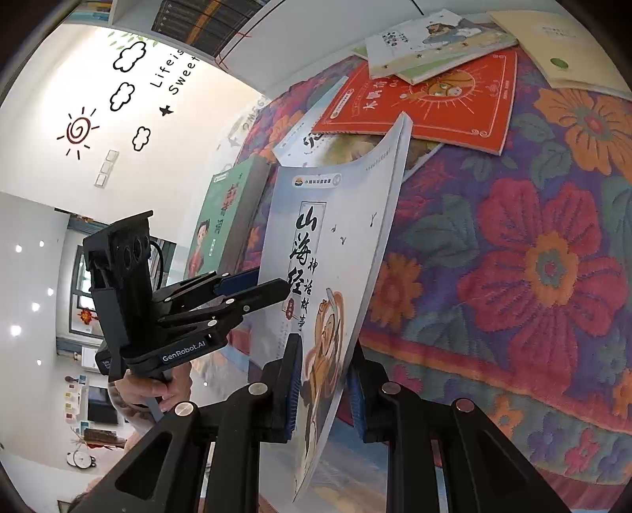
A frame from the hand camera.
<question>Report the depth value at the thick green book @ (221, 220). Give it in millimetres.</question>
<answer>It's roughly 339mm from the lens.</answer>
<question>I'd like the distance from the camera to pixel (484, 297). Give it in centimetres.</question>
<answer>Roughly 12.1cm from the viewpoint.</answer>
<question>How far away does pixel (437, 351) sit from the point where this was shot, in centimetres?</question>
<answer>It's roughly 13.4cm from the lens.</answer>
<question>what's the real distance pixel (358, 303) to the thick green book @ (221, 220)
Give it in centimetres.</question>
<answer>Looks like 29.9cm.</answer>
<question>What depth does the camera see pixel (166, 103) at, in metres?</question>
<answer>It's 1.085m away.</answer>
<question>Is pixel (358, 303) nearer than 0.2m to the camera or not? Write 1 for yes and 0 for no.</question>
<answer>1</answer>
